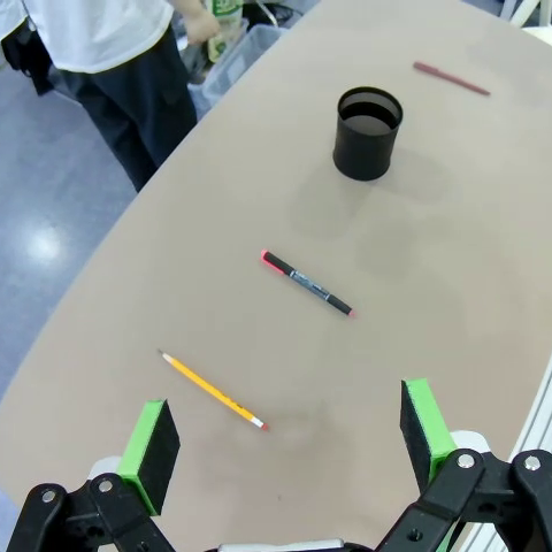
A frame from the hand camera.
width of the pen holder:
73 mm.
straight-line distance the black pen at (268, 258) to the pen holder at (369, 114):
239 mm.
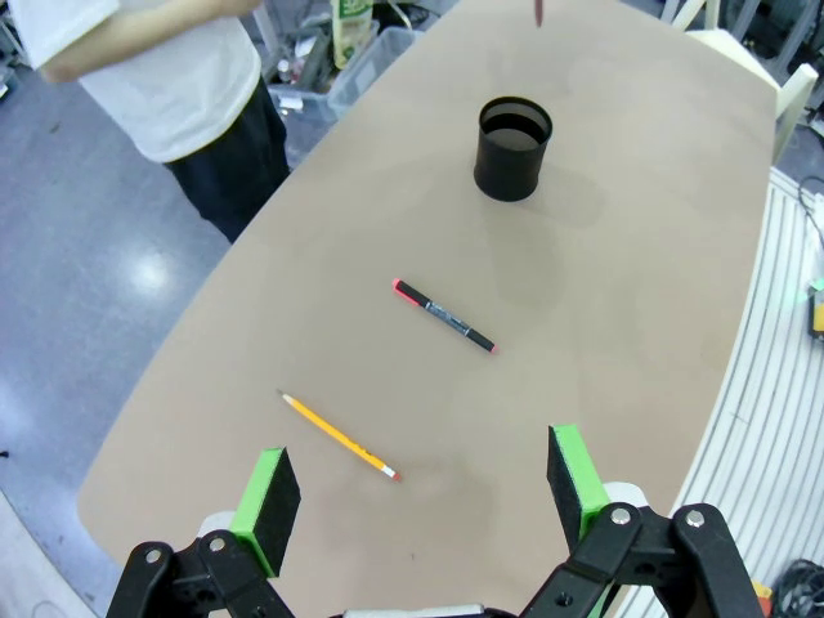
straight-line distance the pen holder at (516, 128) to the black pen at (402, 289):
239 mm.
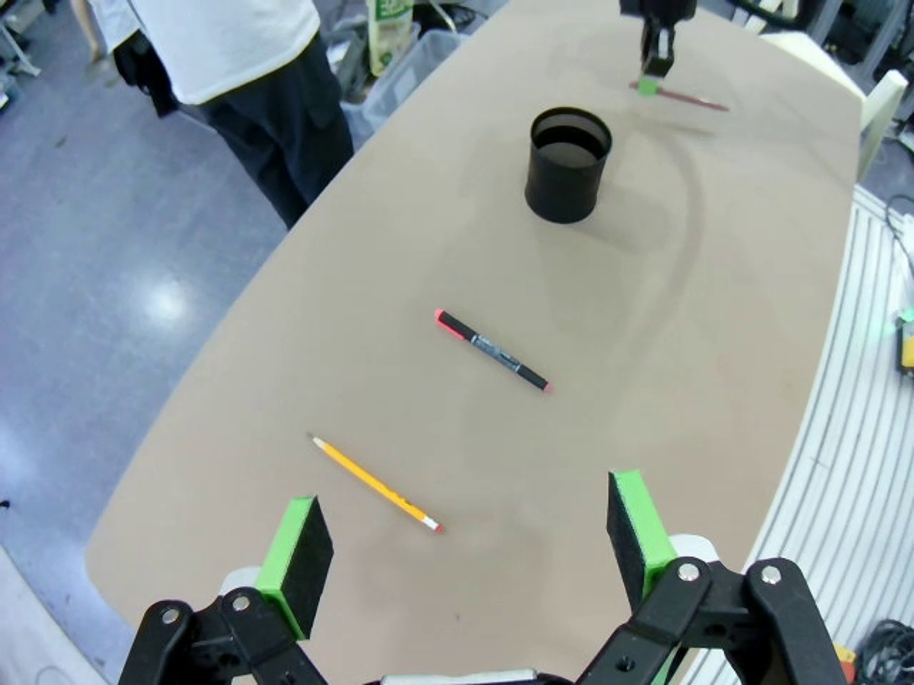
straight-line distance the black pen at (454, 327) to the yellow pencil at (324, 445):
173 mm.
